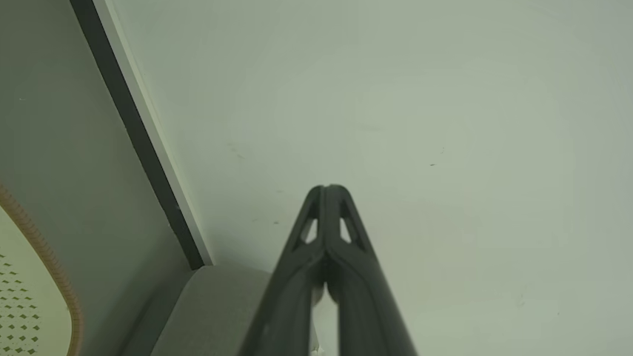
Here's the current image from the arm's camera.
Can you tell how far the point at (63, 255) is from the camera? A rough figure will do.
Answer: Approximately 23in.
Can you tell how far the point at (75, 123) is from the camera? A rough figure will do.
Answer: Approximately 24in.
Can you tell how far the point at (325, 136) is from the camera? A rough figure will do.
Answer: Approximately 26in.
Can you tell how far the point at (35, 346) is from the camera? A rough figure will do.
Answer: Approximately 16in.
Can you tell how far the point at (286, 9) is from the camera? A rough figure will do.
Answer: Approximately 22in.
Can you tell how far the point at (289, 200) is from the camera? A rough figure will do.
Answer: Approximately 30in.
